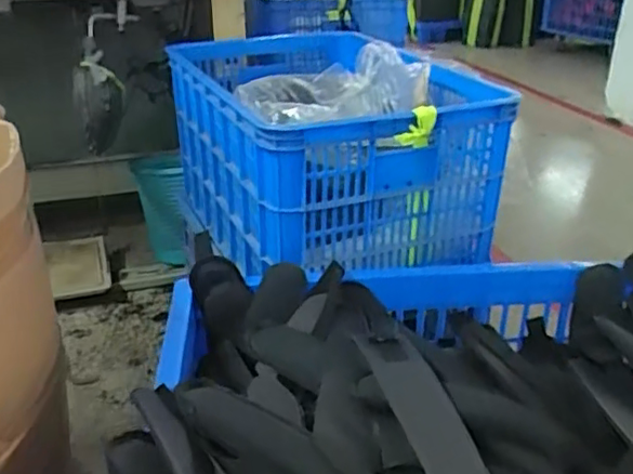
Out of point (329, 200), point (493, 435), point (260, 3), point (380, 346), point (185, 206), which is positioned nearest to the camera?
point (493, 435)

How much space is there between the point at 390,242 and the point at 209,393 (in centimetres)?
43.2

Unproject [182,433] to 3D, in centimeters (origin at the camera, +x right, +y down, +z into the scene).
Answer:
(-12.4, 18.1, 60.5)

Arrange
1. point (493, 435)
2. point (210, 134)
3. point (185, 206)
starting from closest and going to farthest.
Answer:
1. point (493, 435)
2. point (210, 134)
3. point (185, 206)

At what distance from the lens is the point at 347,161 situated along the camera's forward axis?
0.89 metres

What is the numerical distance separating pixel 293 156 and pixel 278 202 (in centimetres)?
7.5

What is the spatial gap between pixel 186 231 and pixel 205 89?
43.8cm

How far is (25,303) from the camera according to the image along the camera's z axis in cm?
67.3

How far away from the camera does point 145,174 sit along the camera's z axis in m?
1.56

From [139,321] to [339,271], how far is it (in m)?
0.78

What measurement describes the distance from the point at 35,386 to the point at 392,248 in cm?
52.3

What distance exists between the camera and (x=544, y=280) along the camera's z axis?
888 millimetres

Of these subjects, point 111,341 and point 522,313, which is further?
point 111,341

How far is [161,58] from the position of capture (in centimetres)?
159.1

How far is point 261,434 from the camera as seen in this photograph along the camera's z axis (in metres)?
0.61

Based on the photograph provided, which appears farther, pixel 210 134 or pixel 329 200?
pixel 210 134

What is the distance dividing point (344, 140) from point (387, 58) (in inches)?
14.01

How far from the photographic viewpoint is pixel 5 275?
640 mm

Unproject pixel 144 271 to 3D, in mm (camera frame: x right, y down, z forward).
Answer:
(-424, 84, 1619)

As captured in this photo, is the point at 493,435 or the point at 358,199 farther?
the point at 358,199

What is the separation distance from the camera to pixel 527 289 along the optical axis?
0.89 metres

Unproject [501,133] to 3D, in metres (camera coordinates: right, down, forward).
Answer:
(0.271, -0.152, 0.965)

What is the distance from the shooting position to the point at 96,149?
1.45m
